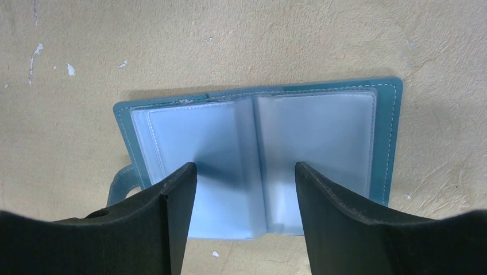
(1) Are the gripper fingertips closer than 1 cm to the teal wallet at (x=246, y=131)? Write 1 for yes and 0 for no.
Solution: 0
